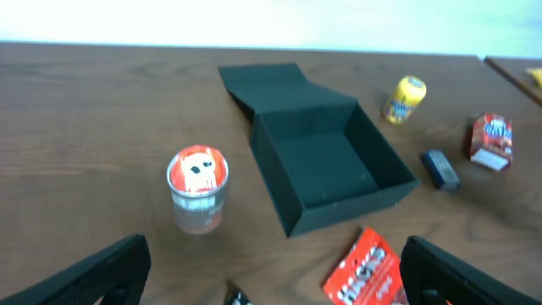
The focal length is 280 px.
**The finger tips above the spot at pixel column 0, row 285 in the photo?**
Yes.

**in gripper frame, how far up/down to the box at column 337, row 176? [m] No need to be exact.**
The up/down offset of the box at column 337, row 176 from the tool axis, in the gripper frame, is 0.18 meters down.

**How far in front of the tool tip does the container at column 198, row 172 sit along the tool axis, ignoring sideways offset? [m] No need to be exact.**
Around 0.21 meters to go.

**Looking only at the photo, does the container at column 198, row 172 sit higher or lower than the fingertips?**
In the photo, the container at column 198, row 172 appears higher than the fingertips.

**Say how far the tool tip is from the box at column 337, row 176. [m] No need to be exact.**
Around 0.40 meters, I'd say.

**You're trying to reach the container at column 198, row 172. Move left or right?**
Confirmed: left.

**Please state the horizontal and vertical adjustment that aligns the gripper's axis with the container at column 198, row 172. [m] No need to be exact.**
It's 0.09 meters to the left and 0.09 meters down in the gripper's frame.

